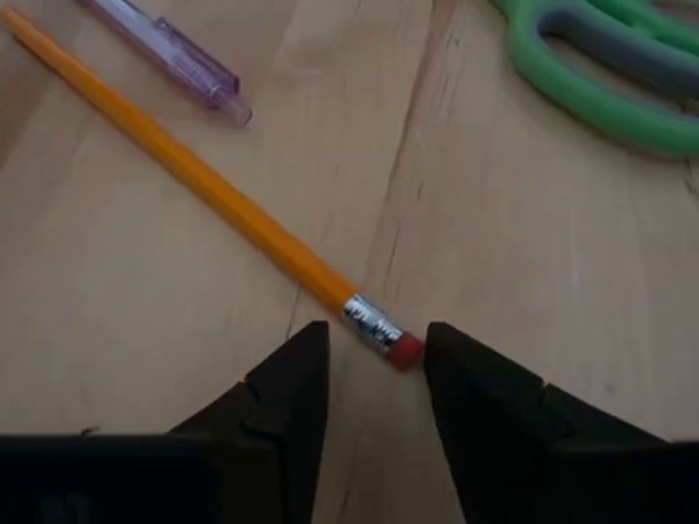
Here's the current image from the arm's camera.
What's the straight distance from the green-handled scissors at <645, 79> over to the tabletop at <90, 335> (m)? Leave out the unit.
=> 0.166
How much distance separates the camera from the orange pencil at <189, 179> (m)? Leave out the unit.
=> 0.121
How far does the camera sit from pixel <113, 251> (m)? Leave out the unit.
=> 0.117
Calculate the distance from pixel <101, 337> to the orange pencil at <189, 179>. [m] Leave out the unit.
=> 0.044
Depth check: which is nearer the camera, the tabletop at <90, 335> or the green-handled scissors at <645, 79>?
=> tabletop
